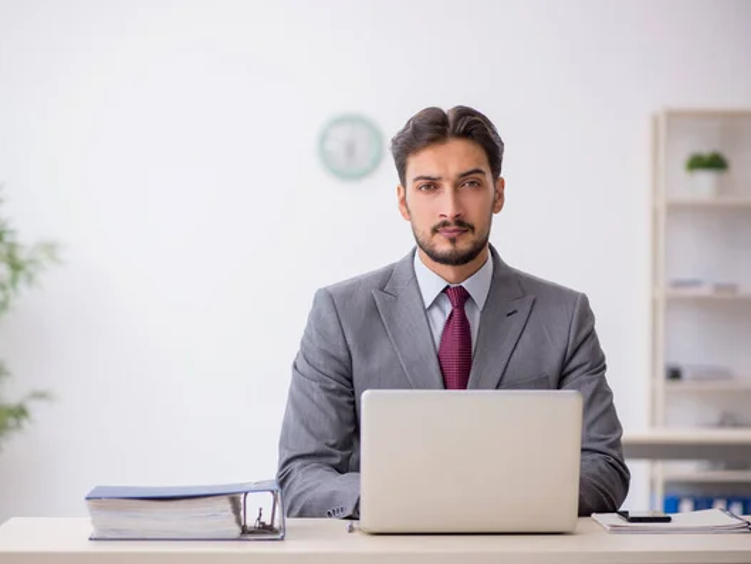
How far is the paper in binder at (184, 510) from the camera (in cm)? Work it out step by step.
Edges: (88, 512), (282, 508)
Real span ≈ 30.7 cm
Apparent span = √((282 − 88)² + (512 − 508)²) = 194 px
Focal length ≈ 1150 px
Depth = focal length × real span ÷ apparent span = 1150 × 30.7 ÷ 194 = 182.0 cm
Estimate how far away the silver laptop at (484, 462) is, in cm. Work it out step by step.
Edges: (360, 462), (580, 462)
Real span ≈ 35.0 cm
Apparent span = 580 − 360 = 220 px
Depth = focal length × real span ÷ apparent span = 1150 × 35.0 ÷ 220 = 183.0 cm
